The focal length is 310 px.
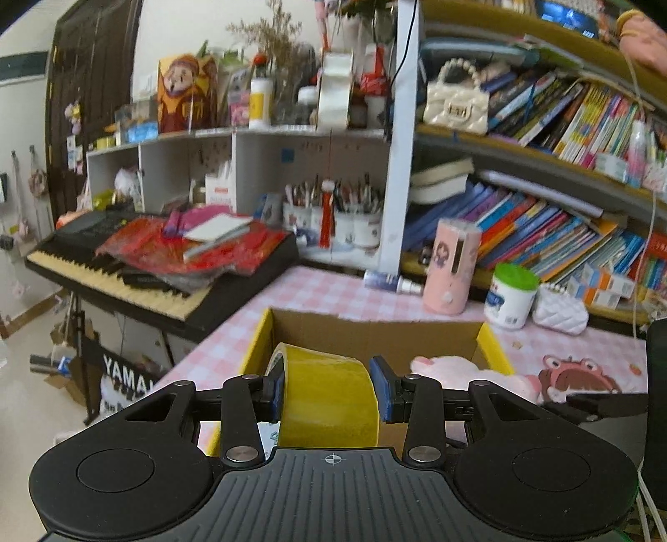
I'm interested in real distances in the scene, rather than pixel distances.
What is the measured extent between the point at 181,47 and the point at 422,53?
0.94 metres

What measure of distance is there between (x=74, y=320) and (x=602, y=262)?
5.677 ft

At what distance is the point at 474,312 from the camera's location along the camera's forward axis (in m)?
0.56

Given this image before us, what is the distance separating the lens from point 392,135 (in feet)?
1.73

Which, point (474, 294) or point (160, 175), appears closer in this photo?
point (474, 294)

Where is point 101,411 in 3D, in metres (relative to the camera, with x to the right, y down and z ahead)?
(-1.019, 0.540, 0.991)

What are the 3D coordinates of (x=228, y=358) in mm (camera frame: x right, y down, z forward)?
(-150, 100, 411)

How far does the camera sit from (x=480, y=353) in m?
0.31

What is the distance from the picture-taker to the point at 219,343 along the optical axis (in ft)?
1.44

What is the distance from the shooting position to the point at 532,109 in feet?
1.54

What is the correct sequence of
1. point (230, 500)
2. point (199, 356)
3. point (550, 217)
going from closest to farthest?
point (230, 500)
point (199, 356)
point (550, 217)

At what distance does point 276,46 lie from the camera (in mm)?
590

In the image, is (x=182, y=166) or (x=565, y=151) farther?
(x=182, y=166)

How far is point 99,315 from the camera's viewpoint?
1555 mm

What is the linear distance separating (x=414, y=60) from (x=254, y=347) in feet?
1.79

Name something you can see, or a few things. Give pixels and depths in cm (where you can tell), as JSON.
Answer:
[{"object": "pink checked tablecloth", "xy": [316, 292], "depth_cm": 60.1}, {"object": "dark door", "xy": [91, 104]}, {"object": "Yamaha keyboard", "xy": [125, 284], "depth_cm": 52.0}]

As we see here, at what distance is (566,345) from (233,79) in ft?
3.72

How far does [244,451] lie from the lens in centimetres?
6.0
